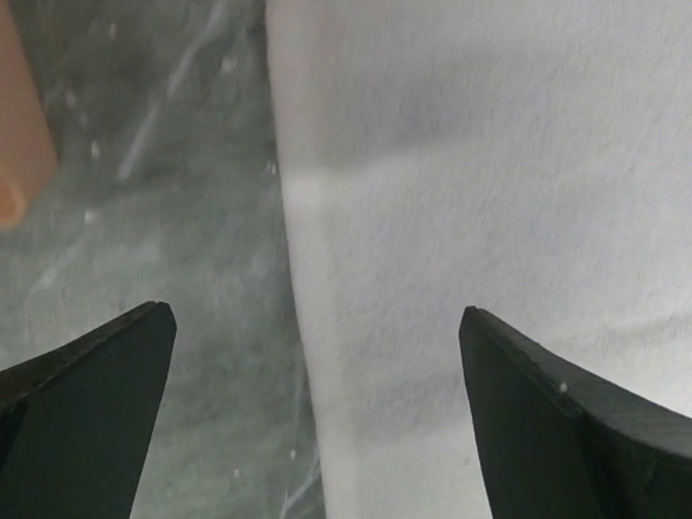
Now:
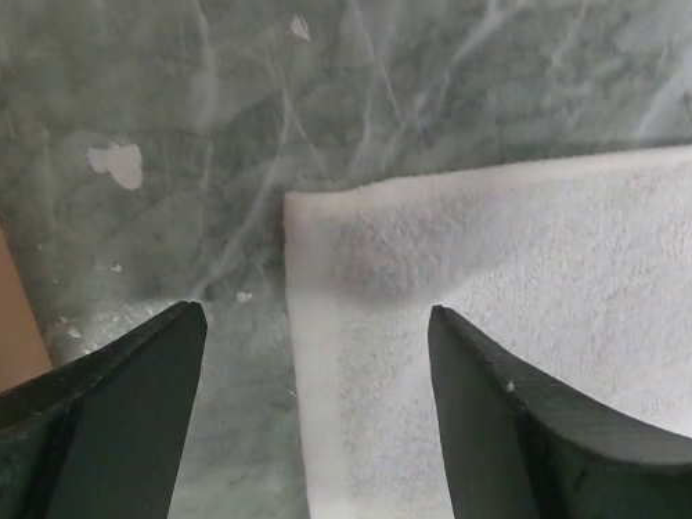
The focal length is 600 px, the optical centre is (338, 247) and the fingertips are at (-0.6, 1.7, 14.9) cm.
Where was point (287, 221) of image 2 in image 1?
out of view
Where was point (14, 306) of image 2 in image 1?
[13, 64]
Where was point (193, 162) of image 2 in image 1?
out of view
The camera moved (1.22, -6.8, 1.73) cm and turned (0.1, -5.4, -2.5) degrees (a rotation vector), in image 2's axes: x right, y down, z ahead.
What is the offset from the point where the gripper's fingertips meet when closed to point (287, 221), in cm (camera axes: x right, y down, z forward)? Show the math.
Match in image 1: out of view, so can't triangulate
Estimated depth ≈ 15.5 cm
Right of the camera = (x − centre x) × depth ÷ focal length = (287 − 338) × 15.5 ÷ 600 = -1.3 cm
Down from the camera = (y − centre y) × depth ÷ focal length = (221 − 247) × 15.5 ÷ 600 = -0.7 cm
Offset = (right, down, depth) − fingertips = (-1.3, -0.7, 15.5) − (-0.6, 1.7, 14.9) = (-0.7, -2.4, 0.6) cm
Is that point where the fingertips would close? no
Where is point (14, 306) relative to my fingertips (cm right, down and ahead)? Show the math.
Match in image 1: (13, 64)
Lens distortion: small
Corrected for the turn = (13, 64) rotated by (-0.1, 5.4, 2.5) degrees = (91, 61)
Parallax in y = 61 − 306 = -245 px
Pixels from centre = 61 − 247 = -186 px
Depth = (focal length × move down − pixels from centre × move ahead) ÷ parallax = (600 × (-6.8) − (-186) × 1.73) ÷ (-245) = (-4080 − (-321.78)) ÷ (-245) = -3758.22 ÷ (-245) = 15.3 cm
Right of the camera = (x − centre x) × depth ÷ focal length = (14 − 338) × 15.3 ÷ 600 = -8.3 cm
Down from the camera = (y − centre y) × depth ÷ focal length = (306 − 247) × 15.3 ÷ 600 = 1.5 cm
Offset = (right, down, depth) − fingertips = (-8.3, 1.5, 15.3) − (-0.6, 1.7, 14.9) = (-7.7, -0.2, 0.4) cm
Is that point where the fingertips would close? no
